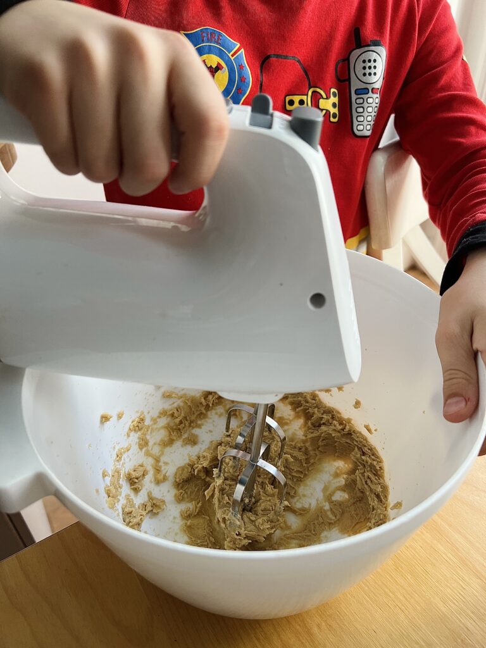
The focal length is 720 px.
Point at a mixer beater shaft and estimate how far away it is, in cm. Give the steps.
Location: (254, 454)
Endpoints: (237, 516), (259, 403)
Apparent span = √((259 - 237)² + (516 - 403)²) = 115 px
Physical span ≈ 6.5 cm
Distance = focal length × physical span / apparent span = 720 × 6.5 / 115 = 40.7 cm
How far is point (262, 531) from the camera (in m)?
0.405
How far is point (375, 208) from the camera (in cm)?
60.5
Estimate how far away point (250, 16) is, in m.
0.473
